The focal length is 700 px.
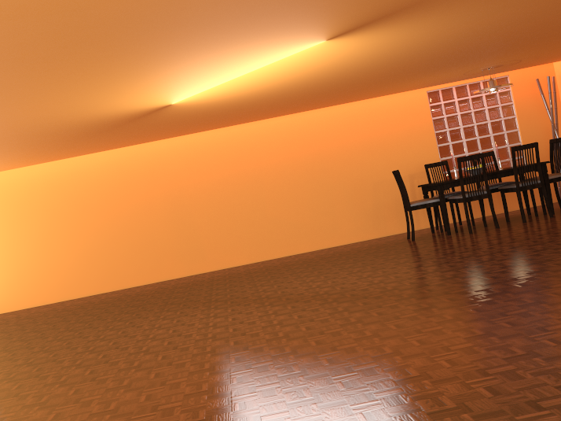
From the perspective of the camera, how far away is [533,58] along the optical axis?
312 inches

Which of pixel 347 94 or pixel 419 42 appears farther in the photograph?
pixel 347 94

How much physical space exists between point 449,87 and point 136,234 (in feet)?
14.5

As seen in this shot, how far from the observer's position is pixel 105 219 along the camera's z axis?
28.5 ft

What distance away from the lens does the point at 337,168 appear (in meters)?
8.94

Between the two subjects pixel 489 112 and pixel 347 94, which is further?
pixel 489 112

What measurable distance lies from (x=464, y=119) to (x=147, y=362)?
638 cm

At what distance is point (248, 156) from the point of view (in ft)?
29.0

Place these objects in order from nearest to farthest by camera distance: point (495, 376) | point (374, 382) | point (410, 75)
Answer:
point (495, 376)
point (374, 382)
point (410, 75)

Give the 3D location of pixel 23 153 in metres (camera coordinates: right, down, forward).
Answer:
(-2.65, -0.58, 7.02)

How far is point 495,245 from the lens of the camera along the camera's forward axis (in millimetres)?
6111

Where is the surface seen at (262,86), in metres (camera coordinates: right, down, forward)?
(-0.15, -1.05, 5.91)

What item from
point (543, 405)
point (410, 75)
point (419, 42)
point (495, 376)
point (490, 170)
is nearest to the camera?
point (543, 405)

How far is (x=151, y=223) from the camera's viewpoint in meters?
8.74

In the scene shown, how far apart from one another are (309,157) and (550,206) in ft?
9.43

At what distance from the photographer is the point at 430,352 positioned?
3.02 meters

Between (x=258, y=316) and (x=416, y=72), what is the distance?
11.5ft

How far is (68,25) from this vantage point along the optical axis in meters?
3.08

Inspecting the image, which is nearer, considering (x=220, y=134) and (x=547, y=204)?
(x=547, y=204)

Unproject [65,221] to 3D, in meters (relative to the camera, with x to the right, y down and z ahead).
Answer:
(-2.72, 0.14, 8.66)

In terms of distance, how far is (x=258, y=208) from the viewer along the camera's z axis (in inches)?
349

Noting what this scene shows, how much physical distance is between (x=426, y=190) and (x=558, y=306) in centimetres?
477

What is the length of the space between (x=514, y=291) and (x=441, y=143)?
5.31 metres
